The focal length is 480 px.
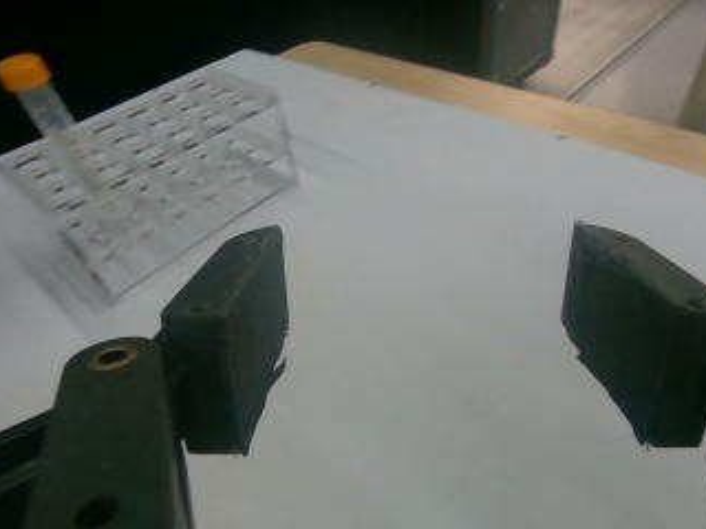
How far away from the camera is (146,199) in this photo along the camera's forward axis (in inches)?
11.90

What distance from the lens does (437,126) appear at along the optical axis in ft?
1.35

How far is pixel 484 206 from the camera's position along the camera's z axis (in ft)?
1.07

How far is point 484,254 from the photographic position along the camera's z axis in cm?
29.2

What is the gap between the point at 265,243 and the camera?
9.6cm

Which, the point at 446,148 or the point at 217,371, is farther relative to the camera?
the point at 446,148

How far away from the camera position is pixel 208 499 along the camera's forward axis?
0.683 ft

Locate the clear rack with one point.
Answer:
[157, 166]

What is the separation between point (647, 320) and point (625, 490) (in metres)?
0.15

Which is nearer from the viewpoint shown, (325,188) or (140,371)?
(140,371)

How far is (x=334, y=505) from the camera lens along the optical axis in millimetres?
199

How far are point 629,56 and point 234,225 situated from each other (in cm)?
235.2

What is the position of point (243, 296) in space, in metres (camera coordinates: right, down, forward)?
(-0.017, 0.005, 0.080)

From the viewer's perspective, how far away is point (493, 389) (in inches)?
8.91

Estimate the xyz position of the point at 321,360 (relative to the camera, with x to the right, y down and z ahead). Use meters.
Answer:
(-0.016, 0.050, 0.252)

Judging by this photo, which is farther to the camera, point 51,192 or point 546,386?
point 51,192

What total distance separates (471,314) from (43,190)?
0.24 meters

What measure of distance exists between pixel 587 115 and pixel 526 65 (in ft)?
4.97
